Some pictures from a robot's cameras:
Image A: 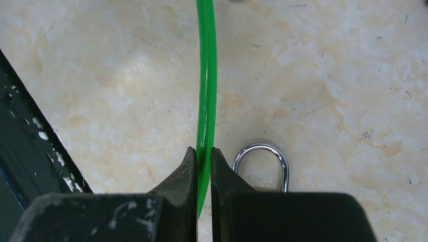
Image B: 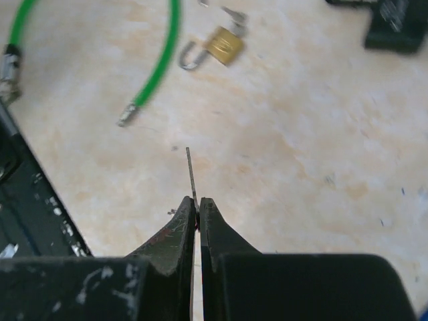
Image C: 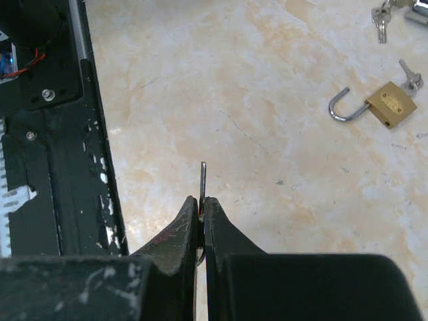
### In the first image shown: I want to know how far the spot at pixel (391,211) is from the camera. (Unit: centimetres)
20.7 centimeters

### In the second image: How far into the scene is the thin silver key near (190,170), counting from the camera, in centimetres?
32.9 centimeters

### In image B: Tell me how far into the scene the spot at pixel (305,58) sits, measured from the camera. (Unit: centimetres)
30.9 centimeters

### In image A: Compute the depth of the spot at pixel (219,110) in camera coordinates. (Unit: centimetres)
22.2 centimeters

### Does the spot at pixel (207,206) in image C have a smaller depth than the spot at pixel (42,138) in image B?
yes

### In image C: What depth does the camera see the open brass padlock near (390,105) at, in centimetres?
28.0 centimeters

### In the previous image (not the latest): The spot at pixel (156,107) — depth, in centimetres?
35.5 centimeters

